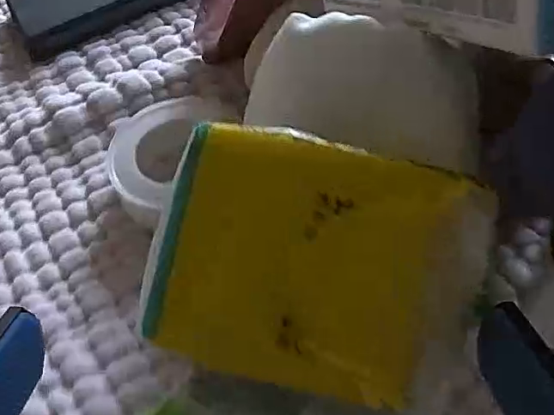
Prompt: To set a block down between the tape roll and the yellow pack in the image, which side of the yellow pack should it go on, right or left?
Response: left

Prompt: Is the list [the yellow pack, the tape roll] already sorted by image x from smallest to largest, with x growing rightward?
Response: no

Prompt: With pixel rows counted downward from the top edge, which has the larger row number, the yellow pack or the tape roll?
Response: the yellow pack

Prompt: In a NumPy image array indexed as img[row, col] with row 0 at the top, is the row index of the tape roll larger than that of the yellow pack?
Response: no

